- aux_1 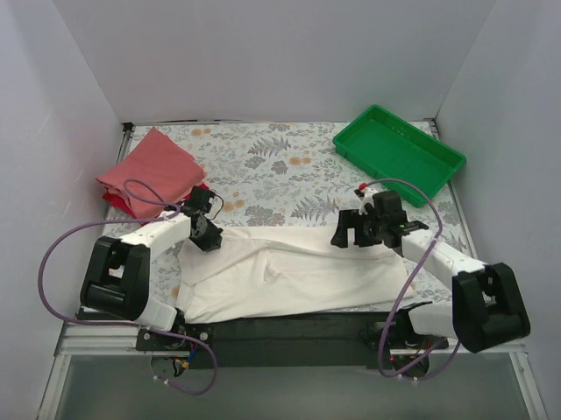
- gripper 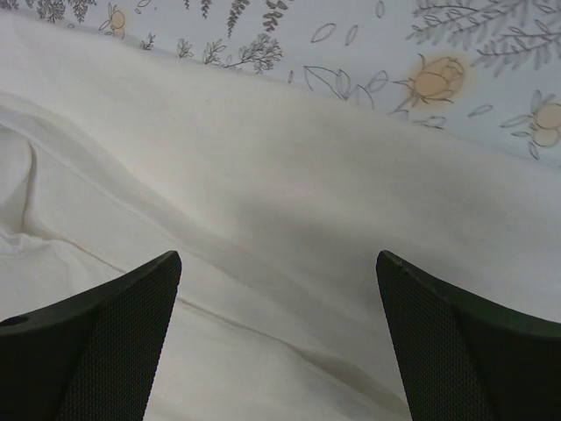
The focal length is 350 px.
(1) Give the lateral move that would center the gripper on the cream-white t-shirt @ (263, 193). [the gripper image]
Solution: Left 8 mm
